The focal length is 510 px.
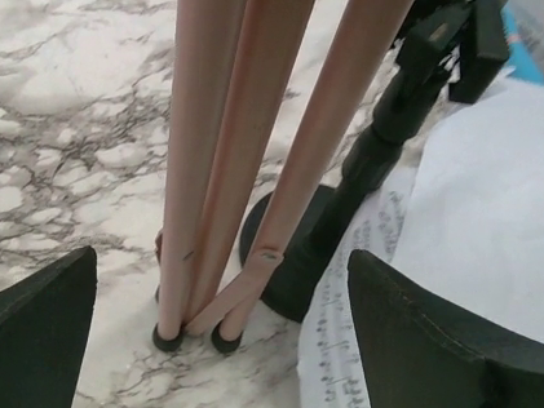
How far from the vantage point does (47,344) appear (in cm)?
10.9

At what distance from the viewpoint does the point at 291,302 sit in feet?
1.136

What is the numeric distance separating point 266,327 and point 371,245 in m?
0.095

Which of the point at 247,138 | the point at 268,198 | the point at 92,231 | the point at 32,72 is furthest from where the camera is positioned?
the point at 32,72

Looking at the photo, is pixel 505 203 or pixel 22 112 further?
pixel 505 203

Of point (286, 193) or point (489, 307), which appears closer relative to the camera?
point (286, 193)

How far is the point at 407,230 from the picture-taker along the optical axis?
39.0cm

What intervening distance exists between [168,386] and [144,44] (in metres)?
0.299

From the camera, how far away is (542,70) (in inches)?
20.30

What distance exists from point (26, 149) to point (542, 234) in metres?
0.416

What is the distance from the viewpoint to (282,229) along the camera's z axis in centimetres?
20.8

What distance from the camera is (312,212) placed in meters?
0.380

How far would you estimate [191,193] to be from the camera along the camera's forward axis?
0.560ft

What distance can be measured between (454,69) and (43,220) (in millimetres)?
290

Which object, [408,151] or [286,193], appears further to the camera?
[408,151]

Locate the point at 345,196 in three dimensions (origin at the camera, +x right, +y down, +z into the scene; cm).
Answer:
(4.2, -0.4, 29.6)

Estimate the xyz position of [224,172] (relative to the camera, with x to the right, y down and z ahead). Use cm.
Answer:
(-1.7, -1.1, 17.9)

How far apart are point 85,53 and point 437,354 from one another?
433 millimetres

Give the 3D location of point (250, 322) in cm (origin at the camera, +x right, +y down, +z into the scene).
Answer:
(-1.5, 8.1, 34.9)

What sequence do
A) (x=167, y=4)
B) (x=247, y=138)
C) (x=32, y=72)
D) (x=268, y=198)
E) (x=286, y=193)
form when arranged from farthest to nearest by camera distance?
1. (x=167, y=4)
2. (x=32, y=72)
3. (x=268, y=198)
4. (x=286, y=193)
5. (x=247, y=138)

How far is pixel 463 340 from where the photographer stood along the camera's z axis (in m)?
0.083

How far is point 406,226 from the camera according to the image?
391 mm

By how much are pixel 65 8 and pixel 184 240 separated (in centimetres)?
36.6
